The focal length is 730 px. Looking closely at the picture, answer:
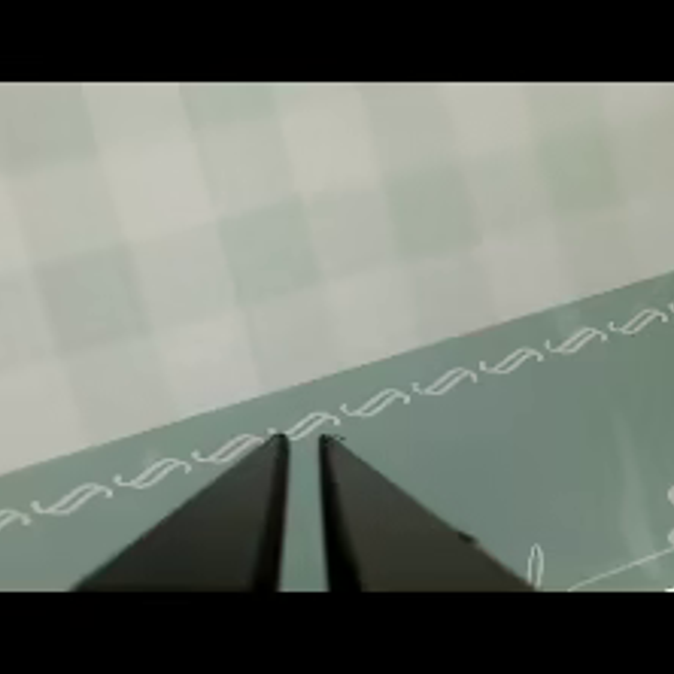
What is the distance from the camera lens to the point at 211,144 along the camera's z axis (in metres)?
0.316

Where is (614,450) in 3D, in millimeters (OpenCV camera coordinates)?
(138, 57, 365)

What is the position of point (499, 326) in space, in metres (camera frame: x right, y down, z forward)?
(0.077, -0.005, 0.350)

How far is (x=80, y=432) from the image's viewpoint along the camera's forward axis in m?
0.307

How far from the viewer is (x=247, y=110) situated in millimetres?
319

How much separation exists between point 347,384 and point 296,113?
12.3 cm

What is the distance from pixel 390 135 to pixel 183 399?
0.496 feet

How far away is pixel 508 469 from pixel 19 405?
8.82 inches

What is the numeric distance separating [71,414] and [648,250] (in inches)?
11.20

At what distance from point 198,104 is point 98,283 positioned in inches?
3.48

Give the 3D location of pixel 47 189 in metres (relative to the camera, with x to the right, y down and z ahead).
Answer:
(-0.121, -0.061, 0.301)

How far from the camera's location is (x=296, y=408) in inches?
12.93

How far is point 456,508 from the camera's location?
1.138 ft

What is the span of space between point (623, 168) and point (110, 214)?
9.64 inches

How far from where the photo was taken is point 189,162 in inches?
12.37

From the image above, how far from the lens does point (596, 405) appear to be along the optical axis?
1.190ft

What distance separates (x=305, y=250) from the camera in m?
0.327

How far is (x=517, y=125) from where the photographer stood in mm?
349
